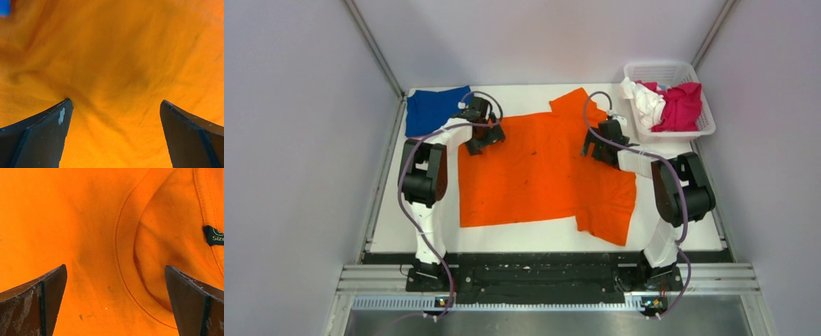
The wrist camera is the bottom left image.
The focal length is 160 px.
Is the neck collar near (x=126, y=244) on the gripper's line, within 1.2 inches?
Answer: yes
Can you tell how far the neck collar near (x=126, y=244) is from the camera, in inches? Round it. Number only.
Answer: 6
